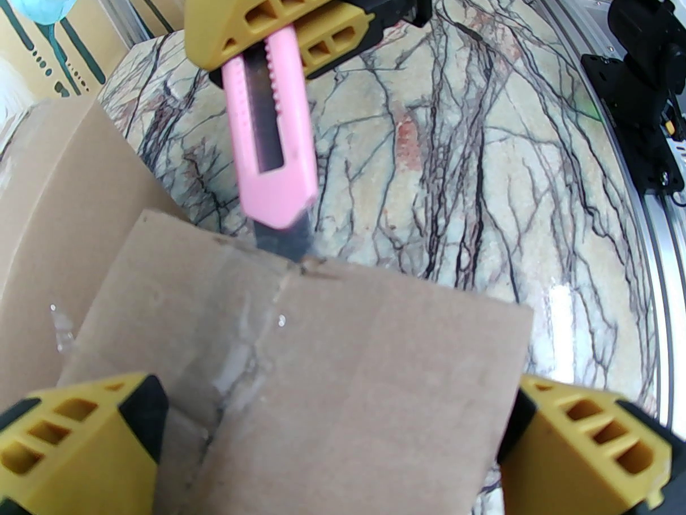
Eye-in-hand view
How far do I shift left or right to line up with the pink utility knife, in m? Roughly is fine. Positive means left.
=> +0.01
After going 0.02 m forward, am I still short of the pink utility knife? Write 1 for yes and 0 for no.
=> 1
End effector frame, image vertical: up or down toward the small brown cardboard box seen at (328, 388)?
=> up
